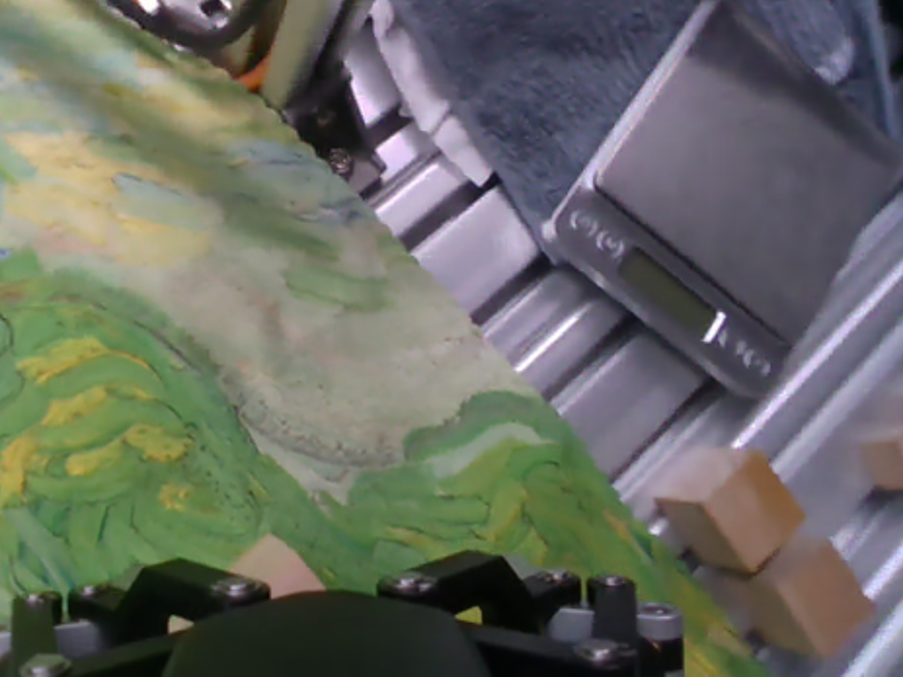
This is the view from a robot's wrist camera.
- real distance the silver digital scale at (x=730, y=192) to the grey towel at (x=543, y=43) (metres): 0.09
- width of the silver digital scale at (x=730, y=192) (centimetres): 10
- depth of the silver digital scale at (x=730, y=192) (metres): 0.33
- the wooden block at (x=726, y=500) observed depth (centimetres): 31
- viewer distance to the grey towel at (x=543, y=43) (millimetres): 334
